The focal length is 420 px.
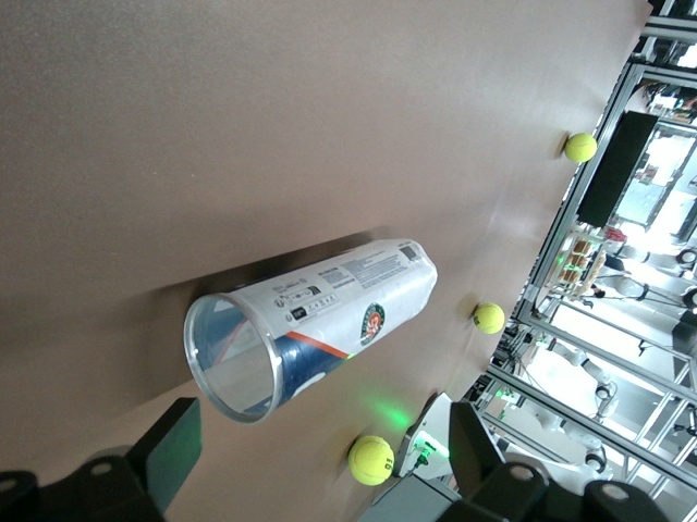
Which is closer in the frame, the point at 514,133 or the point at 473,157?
the point at 473,157

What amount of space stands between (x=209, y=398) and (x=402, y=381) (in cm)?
47.5

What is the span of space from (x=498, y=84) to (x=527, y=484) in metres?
0.491

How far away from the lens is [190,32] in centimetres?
17.7

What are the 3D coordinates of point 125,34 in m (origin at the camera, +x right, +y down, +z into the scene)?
(-0.086, -0.088, 0.158)

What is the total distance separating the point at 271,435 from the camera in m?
0.393

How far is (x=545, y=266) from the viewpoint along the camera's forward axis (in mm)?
2062

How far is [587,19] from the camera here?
68.9cm

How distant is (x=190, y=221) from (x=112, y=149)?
5.5 cm

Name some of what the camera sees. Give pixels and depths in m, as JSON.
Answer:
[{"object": "can", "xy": [315, 326], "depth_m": 0.248}]

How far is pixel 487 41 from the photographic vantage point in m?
0.419

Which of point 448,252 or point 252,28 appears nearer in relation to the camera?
point 252,28

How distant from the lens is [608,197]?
1.876 metres

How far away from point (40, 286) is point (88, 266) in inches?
0.76

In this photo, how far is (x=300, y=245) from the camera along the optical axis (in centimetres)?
30.9

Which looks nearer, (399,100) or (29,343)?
(29,343)

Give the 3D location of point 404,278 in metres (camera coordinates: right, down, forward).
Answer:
(0.041, 0.010, 0.329)

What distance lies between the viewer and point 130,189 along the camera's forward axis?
0.608 ft
